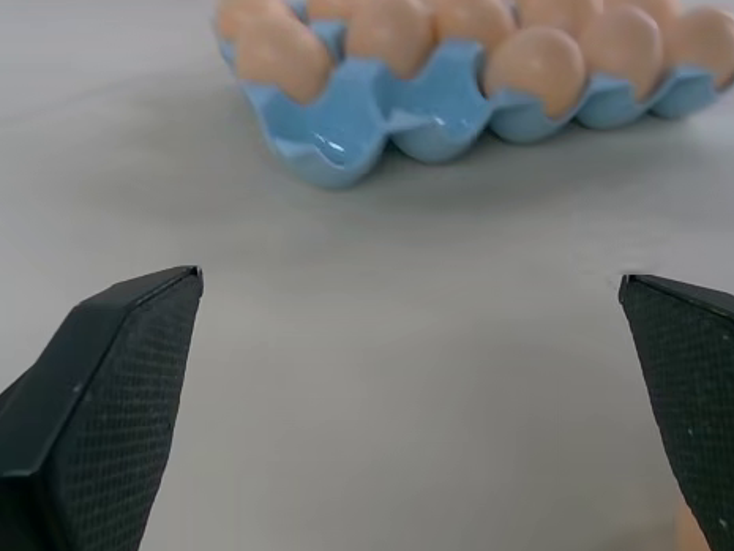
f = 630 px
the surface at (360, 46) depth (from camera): 27.0 cm
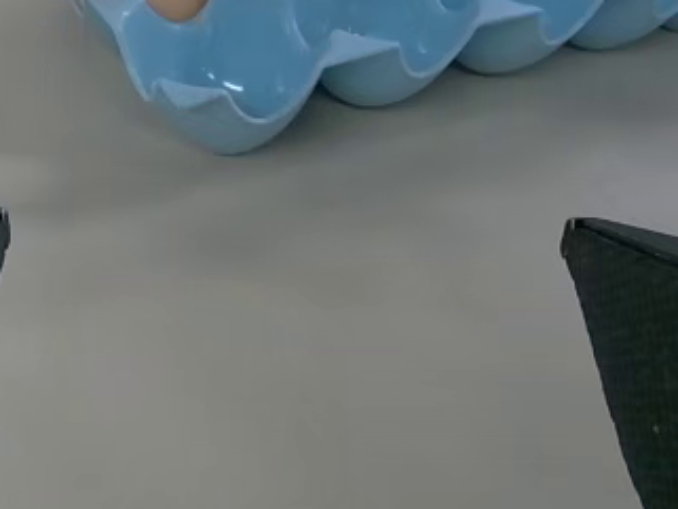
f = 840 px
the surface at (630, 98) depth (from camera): 26.2 cm
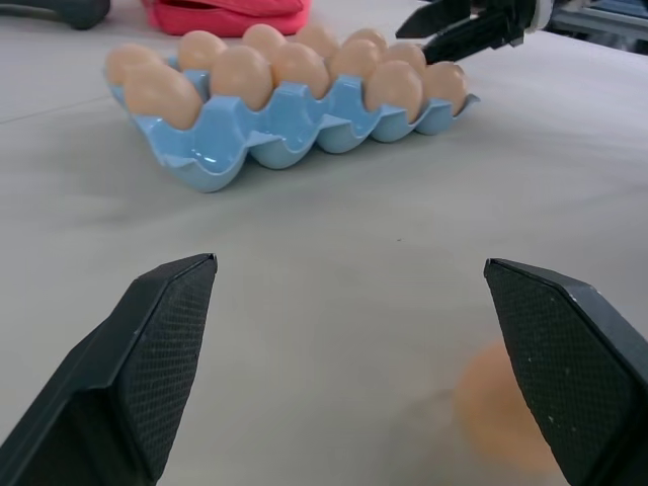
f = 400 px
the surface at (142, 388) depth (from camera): 6.2 cm
